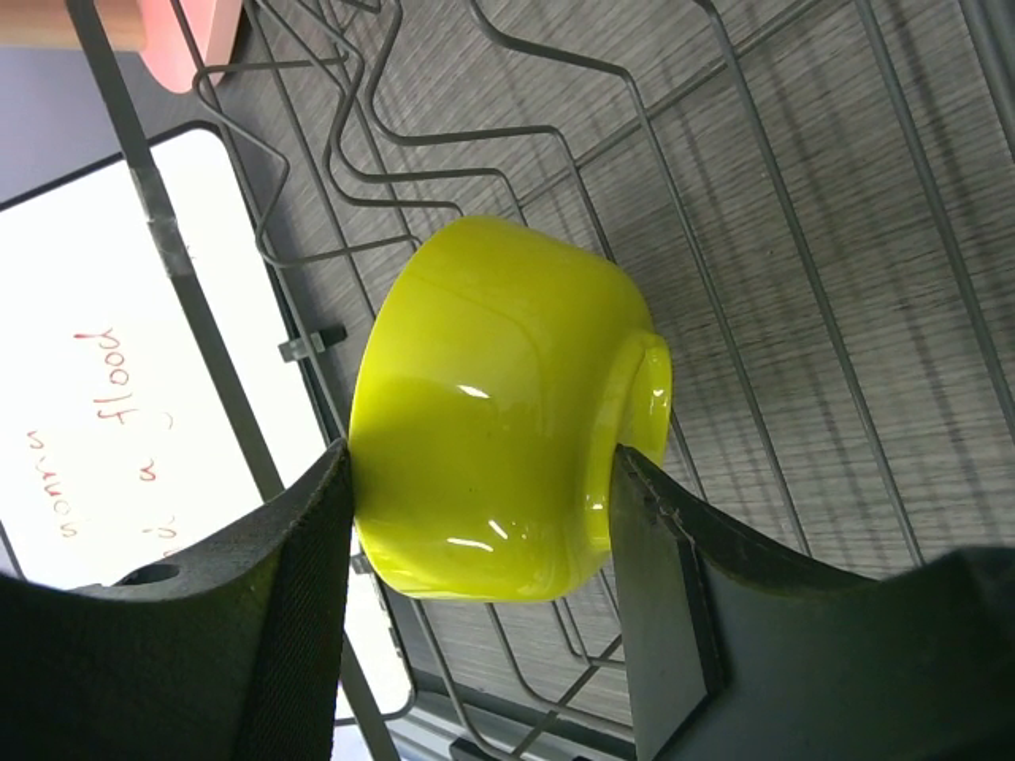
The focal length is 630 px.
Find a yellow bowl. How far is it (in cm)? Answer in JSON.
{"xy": [516, 360], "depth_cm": 13.0}
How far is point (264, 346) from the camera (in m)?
0.401
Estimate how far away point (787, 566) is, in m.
0.079
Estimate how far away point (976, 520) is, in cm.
16.8
